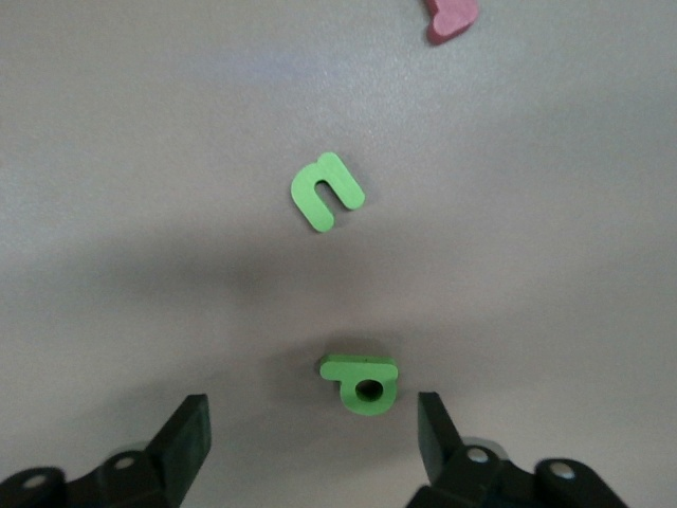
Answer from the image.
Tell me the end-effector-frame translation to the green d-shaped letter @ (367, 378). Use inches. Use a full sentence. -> The end effector reaches the green d-shaped letter @ (367, 378) with its fingertips after moving 0.9 in right, 0.3 in up and 0.2 in forward.
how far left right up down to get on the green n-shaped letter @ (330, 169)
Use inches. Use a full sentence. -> Relative to where the gripper currently aims, the green n-shaped letter @ (330, 169) lies 0.3 in right and 3.6 in up.
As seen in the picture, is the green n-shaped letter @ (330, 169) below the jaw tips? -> No.
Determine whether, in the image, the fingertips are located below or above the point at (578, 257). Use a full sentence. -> In the image, the fingertips are below the point at (578, 257).
